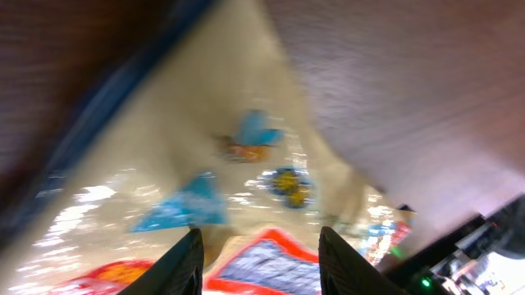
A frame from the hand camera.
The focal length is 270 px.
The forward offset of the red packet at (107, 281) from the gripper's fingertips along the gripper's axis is 0.3 inches.
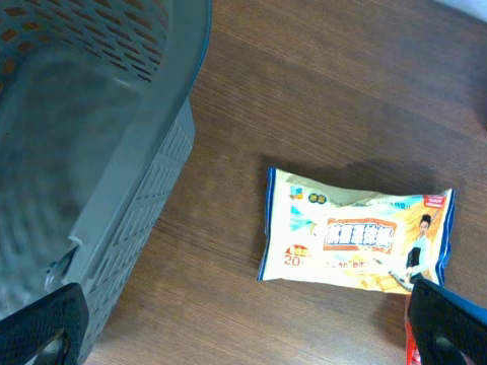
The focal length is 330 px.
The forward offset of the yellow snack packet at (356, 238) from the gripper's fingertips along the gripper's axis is 9.7 inches.
